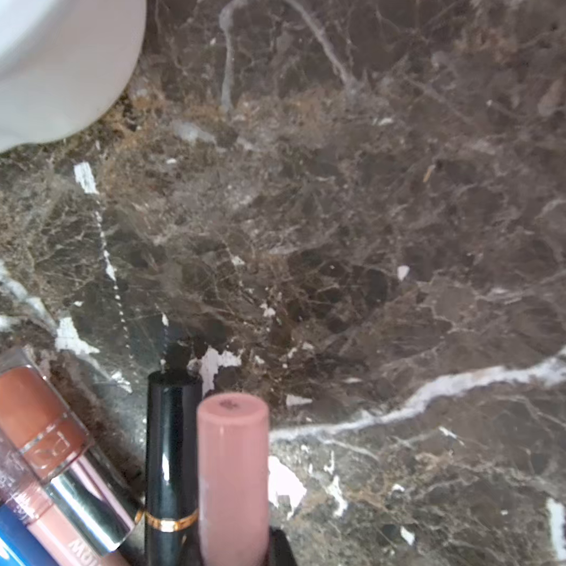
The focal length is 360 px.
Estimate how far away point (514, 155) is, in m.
0.130
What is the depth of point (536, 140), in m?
0.129
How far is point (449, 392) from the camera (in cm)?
14.0
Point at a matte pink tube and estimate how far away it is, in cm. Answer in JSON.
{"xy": [232, 414], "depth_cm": 7.9}
